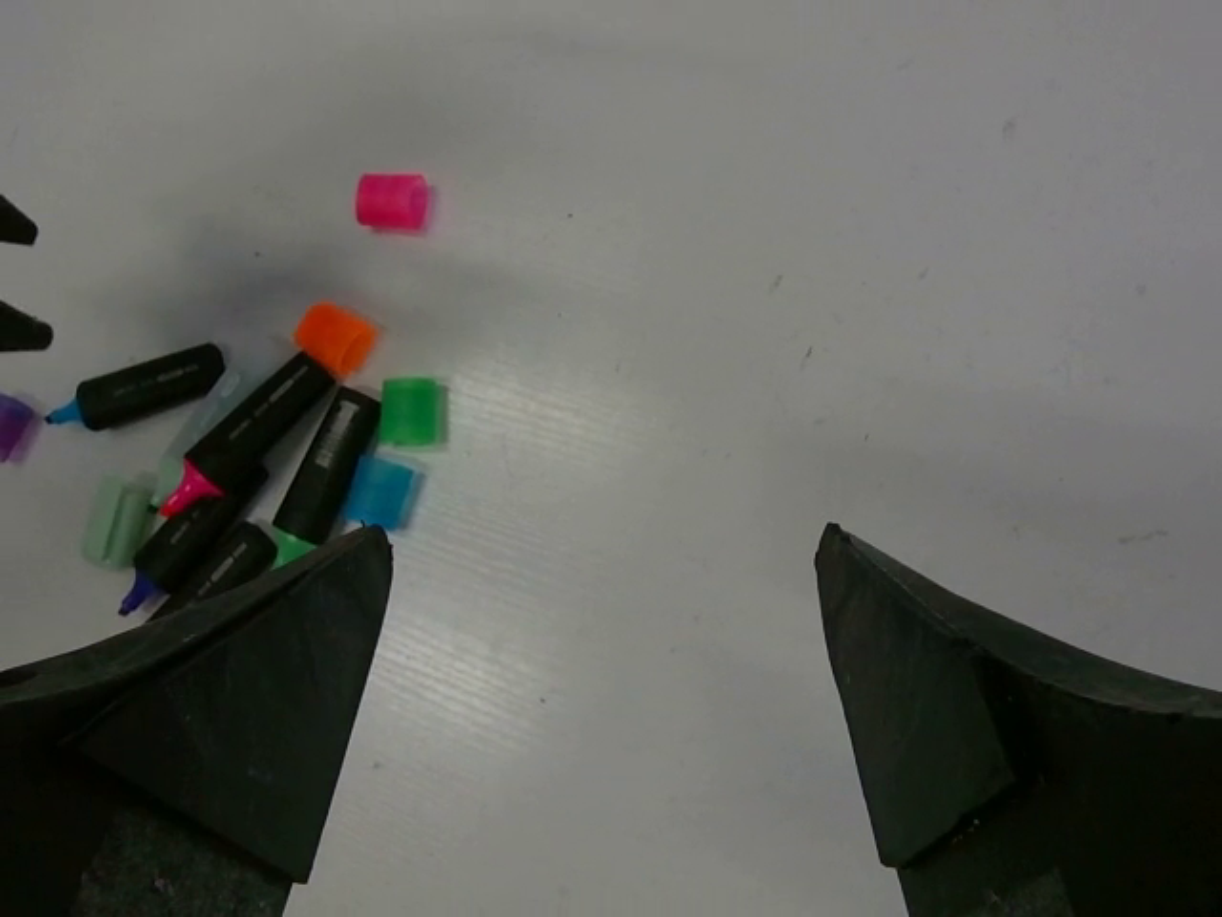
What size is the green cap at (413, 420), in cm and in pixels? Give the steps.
True size: about 3.1 cm
Edges: (413, 379), (413, 446)
Size in pixels = 446 - 379 = 67 px
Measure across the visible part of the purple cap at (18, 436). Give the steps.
True size: about 3.1 cm
Edges: (18, 400), (18, 457)
Size in pixels = 457 - 400 = 57 px
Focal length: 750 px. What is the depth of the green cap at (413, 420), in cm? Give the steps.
Distance = focal length * true size / size in pixels = 750 * 3.1 / 67 = 34.7 cm
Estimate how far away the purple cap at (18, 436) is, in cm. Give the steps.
Distance = focal length * true size / size in pixels = 750 * 3.1 / 57 = 40.8 cm
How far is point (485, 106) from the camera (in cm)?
37.2
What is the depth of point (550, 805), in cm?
32.6
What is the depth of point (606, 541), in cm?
33.5
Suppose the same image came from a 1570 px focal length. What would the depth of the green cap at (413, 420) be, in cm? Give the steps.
Distance = focal length * true size / size in pixels = 1570 * 3.1 / 67 = 72.6 cm
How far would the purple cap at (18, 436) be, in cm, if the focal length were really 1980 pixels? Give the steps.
Distance = focal length * true size / size in pixels = 1980 * 3.1 / 57 = 107.7 cm
